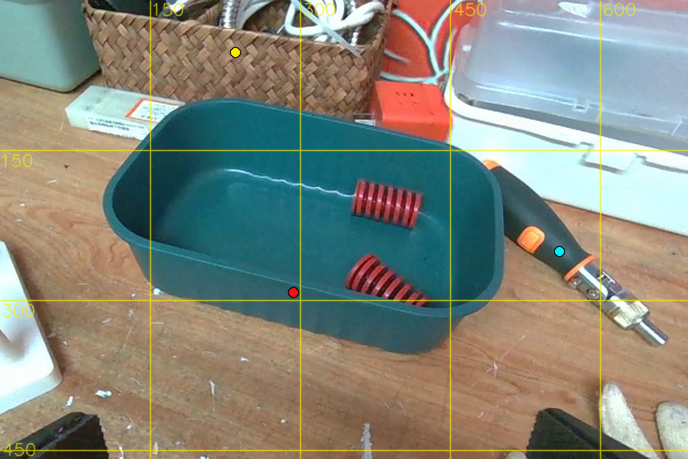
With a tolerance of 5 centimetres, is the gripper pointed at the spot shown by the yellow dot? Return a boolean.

false

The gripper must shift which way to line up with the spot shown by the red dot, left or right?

left

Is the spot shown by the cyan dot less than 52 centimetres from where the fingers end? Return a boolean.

true

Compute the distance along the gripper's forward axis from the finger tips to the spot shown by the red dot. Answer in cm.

15.7 centimetres

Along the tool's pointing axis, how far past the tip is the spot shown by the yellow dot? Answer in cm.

35.9 centimetres

